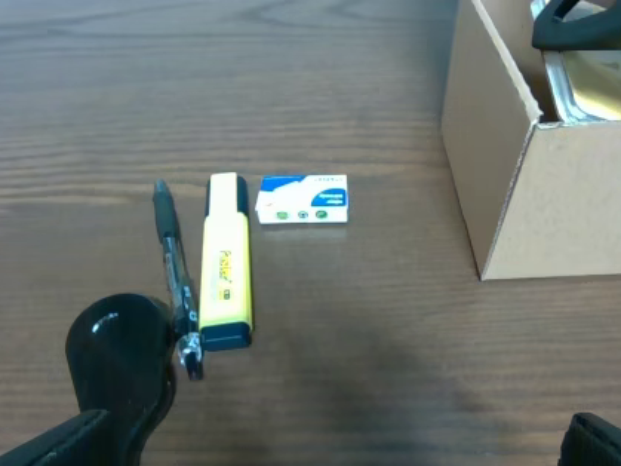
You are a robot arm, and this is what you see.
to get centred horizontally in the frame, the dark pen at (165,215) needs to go right.
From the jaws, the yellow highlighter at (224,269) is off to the left as seen in the photo.
